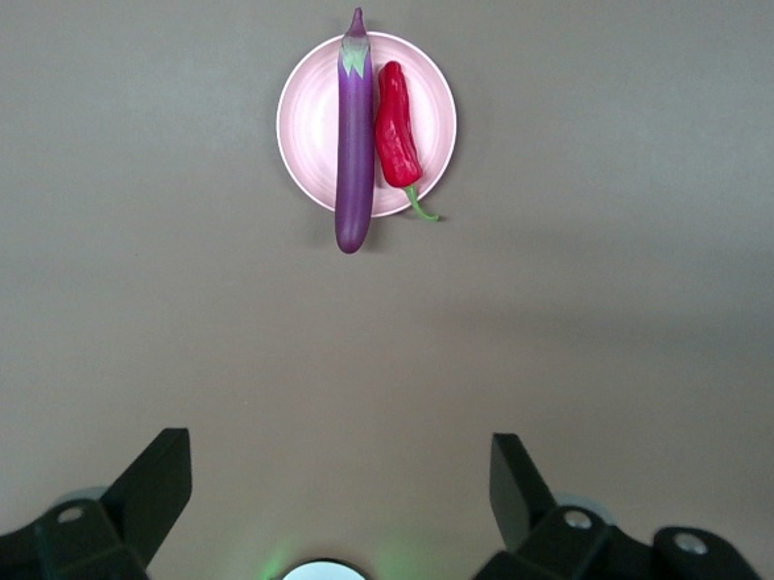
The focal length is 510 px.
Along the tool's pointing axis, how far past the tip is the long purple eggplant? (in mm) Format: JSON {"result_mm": 383}
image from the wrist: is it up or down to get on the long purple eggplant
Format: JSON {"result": "up"}
